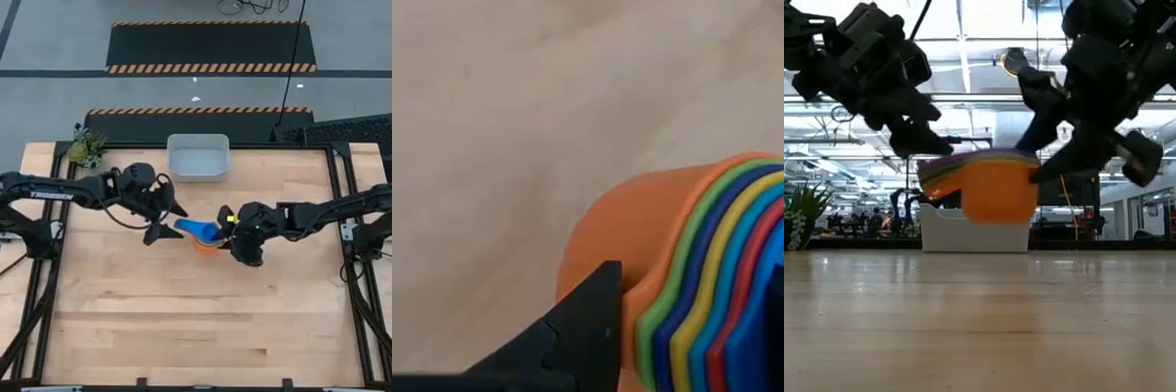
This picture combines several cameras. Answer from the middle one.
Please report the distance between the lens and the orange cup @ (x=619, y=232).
11.2 cm

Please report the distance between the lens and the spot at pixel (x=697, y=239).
9.4 cm

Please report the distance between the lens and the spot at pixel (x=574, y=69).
22.3 cm

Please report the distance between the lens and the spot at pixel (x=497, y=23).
20.3 cm

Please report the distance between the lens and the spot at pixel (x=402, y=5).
18.1 cm

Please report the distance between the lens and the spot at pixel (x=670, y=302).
9.1 cm

